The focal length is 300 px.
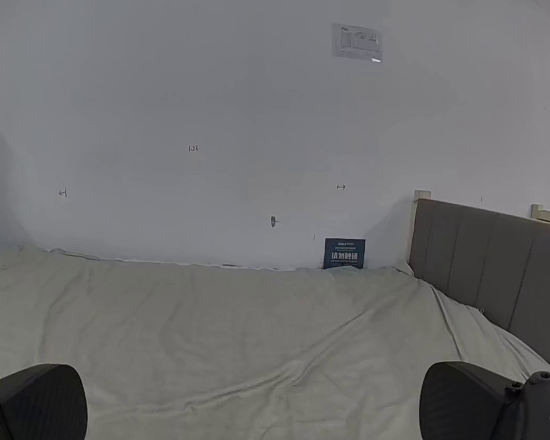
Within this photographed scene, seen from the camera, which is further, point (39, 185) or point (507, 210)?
point (507, 210)

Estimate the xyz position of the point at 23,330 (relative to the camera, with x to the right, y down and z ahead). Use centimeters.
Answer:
(-55.6, 24.9, 47.8)

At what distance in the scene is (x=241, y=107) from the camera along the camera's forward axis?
113.9 centimetres

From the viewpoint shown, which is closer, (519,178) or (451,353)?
(451,353)

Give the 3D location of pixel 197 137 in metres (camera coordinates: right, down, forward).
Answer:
(-0.312, -0.333, 1.148)

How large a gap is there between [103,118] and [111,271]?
2.216 ft

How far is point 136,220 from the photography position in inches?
46.48

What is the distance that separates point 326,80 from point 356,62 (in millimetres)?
164

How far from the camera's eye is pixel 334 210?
47.81 inches

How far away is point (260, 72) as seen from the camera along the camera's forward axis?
1.12 metres

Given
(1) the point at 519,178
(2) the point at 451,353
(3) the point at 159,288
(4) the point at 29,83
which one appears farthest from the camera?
(1) the point at 519,178

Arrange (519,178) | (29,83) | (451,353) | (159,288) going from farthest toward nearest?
(519,178) → (29,83) → (159,288) → (451,353)

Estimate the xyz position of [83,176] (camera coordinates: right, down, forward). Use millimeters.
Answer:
(-849, -196, 1145)

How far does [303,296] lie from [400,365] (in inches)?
15.62

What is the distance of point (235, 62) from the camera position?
1.11m

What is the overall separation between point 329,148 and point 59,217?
49.63 inches

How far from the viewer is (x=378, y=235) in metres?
1.24

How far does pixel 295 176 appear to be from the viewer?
3.899ft

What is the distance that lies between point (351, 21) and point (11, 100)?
1717mm

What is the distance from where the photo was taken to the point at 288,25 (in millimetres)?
1091

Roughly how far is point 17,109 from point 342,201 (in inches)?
65.36

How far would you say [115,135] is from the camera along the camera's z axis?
1127mm

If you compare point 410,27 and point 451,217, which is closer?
point 451,217
